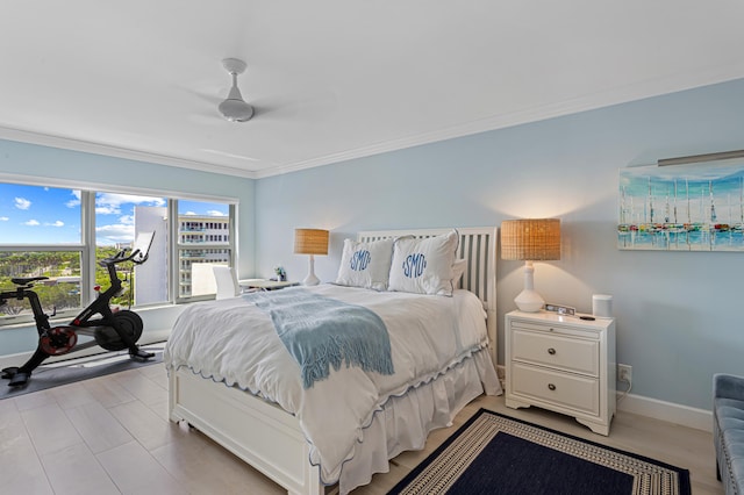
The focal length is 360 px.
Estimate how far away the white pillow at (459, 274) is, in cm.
314.1
